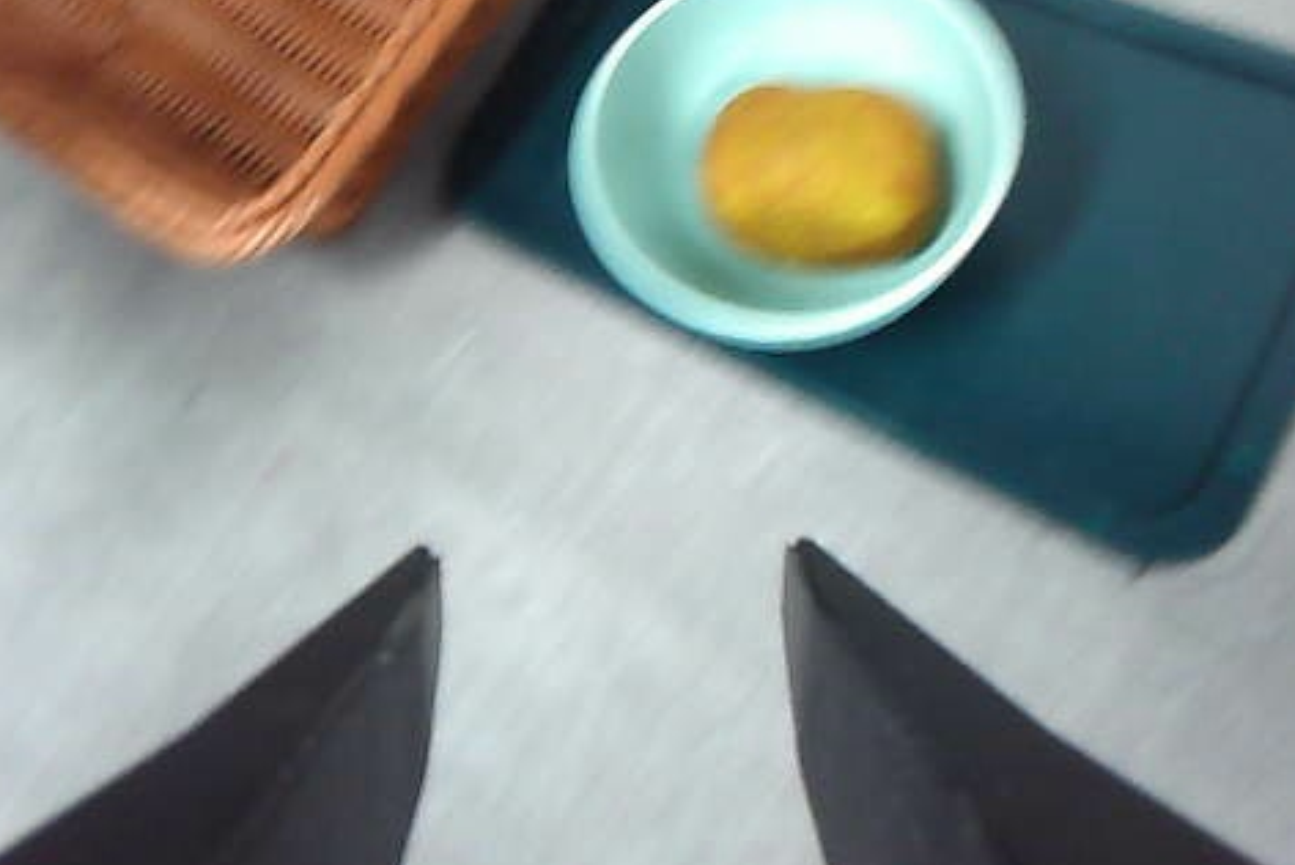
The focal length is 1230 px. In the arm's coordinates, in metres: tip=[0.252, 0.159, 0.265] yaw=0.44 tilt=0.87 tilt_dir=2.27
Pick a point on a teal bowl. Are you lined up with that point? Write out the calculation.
Teal bowl: pixel (818, 15)
Where the gripper would land, going straight down: (862, 789)
Error right in the image: about 0.011 m (measured parallel to the ground, though from here the point appears left of the landing spot)
Error up in the image: about 0.213 m
Image right, in the arm's axes = (cos(yaw), sin(yaw)) = (cos(0.44), sin(0.44)) = (0.905, 0.426)
Image up, in the arm's axes = (-sin(yaw), cos(yaw)) = (-0.426, 0.905)
Move = error right * image right + error up * image up = 0.011 * (0.905, 0.426) + 0.213 * (-0.426, 0.905) = (-0.081, 0.197) m
Target = tip + move = (0.252, 0.159) + (-0.081, 0.197) = (0.171, 0.356) m
Distance to move = sqrt((-0.081)^2 + 0.197^2) = 0.213 m
Lined up (within 0.02 m)? 0.213 >= 0.02, so no
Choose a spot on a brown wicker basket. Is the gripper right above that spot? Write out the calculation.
Brown wicker basket: pixel (204, 4)
Where the gripper would land, going straight down: (862, 789)
Error right in the image: about -0.222 m
Error up in the image: about 0.280 m
Image right, in the arm's axes = (cos(yaw), sin(yaw)) = (cos(0.44), sin(0.44)) = (0.905, 0.426)
Image up, in the arm's axes = (-sin(yaw), cos(yaw)) = (-0.426, 0.905)
Move = error right * image right + error up * image up = -0.222 * (0.905, 0.426) + 0.280 * (-0.426, 0.905) = (-0.320, 0.159) m
Target = tip + move = (0.252, 0.159) + (-0.320, 0.159) = (-0.068, 0.318) m
Distance to move = sqrt((-0.320)^2 + 0.159^2) = 0.357 m
Lined up (within 0.02 m)? 0.357 >= 0.02, so no
